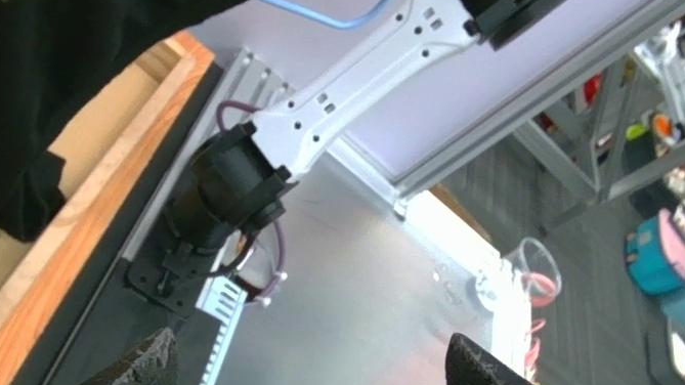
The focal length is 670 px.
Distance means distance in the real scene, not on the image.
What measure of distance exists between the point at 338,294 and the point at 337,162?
20.7cm

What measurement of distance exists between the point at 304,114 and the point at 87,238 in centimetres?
22.4

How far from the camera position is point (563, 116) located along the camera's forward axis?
11.078ft

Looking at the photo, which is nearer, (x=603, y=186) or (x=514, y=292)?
(x=514, y=292)

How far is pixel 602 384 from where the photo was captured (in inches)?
106.69

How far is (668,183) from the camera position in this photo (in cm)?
417.7

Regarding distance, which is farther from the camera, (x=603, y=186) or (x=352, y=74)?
(x=603, y=186)

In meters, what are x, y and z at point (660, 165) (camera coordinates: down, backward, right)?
(-0.107, -2.854, 1.328)

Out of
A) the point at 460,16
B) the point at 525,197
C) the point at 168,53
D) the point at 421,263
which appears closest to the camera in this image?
the point at 460,16

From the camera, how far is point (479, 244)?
41.11 inches

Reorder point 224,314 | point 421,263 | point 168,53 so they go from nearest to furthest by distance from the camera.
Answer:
point 224,314 → point 168,53 → point 421,263

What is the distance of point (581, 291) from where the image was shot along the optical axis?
9.862ft

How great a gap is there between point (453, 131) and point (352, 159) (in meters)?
0.137

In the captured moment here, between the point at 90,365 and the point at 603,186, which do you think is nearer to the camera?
the point at 90,365

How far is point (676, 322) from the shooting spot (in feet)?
11.561

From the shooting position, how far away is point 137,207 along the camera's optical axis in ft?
2.093

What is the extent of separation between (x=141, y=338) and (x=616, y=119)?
10.106 ft

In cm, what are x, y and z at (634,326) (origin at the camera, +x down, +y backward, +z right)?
(64.7, -320.2, 140.3)

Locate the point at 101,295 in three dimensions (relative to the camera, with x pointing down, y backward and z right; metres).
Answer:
(0.089, -0.561, -0.209)

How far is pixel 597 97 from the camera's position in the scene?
3.307 metres

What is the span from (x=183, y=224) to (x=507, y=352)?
0.537 meters

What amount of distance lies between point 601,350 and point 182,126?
2.581 metres

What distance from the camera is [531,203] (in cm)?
311.8
